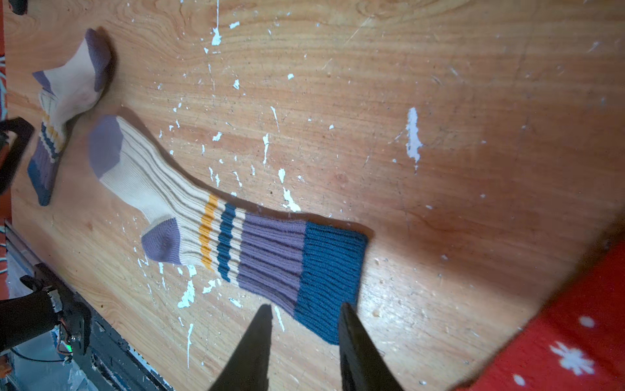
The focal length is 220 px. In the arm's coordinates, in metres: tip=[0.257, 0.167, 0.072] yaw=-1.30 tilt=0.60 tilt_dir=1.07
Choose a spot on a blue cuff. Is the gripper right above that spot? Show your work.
Blue cuff: at (328, 267)
Where the gripper would land: (342, 271)
Offset right in the image: about -0.010 m
Offset up in the image: about -0.001 m
Image right, in the arm's axes = (cos(yaw), sin(yaw)) = (cos(-1.30), sin(-1.30)) = (0.267, -0.964)
Image up, in the arm's axes = (-sin(yaw), cos(yaw)) = (0.964, 0.267)
Move = offset right * image right + offset up * image up = -0.010 * (0.267, -0.964) + (-0.001) * (0.964, 0.267) = (-0.004, 0.009) m
Goal = tip + move = (0.257, 0.167) + (-0.004, 0.009) = (0.253, 0.176) m
Distance to move = sqrt((-0.004)^2 + 0.009^2) = 0.010 m
Lined up (within 0.02 m)? 0.010 < 0.02, so yes
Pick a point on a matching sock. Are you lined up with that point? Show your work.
Matching sock: at (67, 91)
Where the gripper would land: (342, 271)
Offset right in the image: about -0.379 m
Offset up in the image: about 0.160 m
Image right, in the arm's axes = (cos(yaw), sin(yaw)) = (cos(-1.30), sin(-1.30)) = (0.267, -0.964)
Image up, in the arm's axes = (-sin(yaw), cos(yaw)) = (0.964, 0.267)
Move = offset right * image right + offset up * image up = -0.379 * (0.267, -0.964) + 0.160 * (0.964, 0.267) = (0.053, 0.408) m
Goal = tip + move = (0.257, 0.167) + (0.053, 0.408) = (0.310, 0.575) m
Distance to move = sqrt(0.053^2 + 0.408^2) = 0.411 m
Lined up (within 0.02 m)? 0.411 >= 0.02, so no
